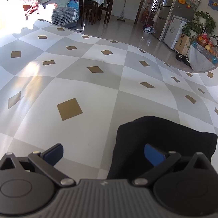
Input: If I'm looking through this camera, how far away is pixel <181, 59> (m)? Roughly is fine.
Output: approx. 1.64 meters
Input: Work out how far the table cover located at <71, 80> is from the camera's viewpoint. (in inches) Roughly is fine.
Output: approx. 12 inches
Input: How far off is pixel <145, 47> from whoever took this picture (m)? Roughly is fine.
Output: approx. 1.80 meters
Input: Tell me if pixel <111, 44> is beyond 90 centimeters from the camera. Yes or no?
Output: no
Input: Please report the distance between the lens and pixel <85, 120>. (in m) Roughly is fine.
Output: approx. 0.23 meters
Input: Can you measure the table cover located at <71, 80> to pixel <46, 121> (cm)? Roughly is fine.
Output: approx. 14 centimeters
